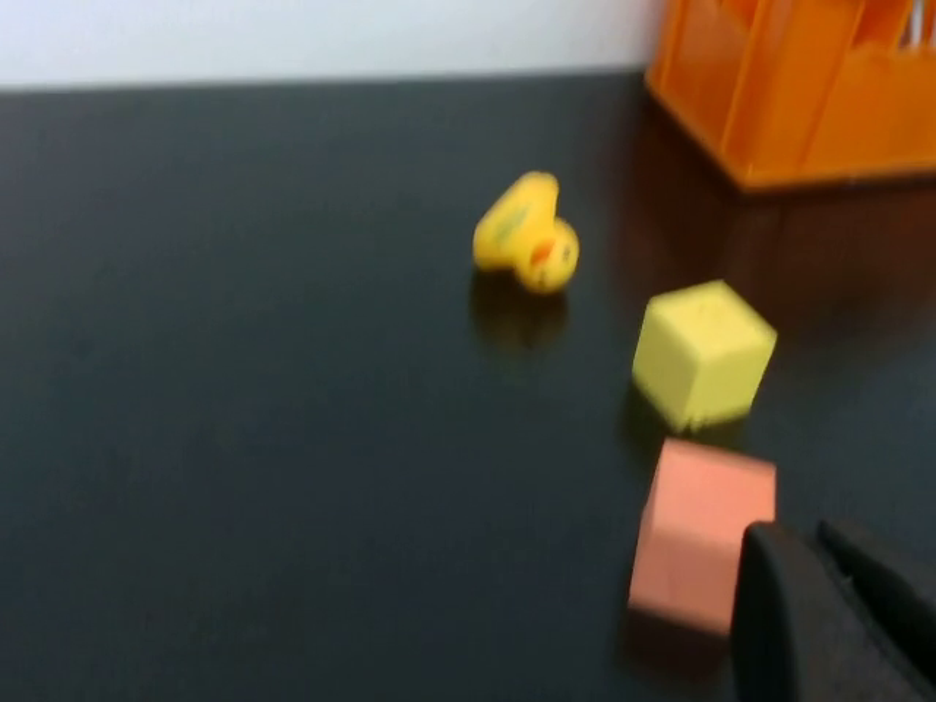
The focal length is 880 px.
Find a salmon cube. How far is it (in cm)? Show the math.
Pixel: (701, 540)
Edges: (676, 623), (727, 452)
Apparent size = √((727 - 676)² + (623 - 452)²) = 178 px
Actual size ≈ 5.8 cm
Distance = focal length · actual size / apparent size = 880 · 5.8 / 178 = 28.7 cm
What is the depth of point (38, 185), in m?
0.456
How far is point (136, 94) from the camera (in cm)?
53.9
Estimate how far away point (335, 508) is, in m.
0.311
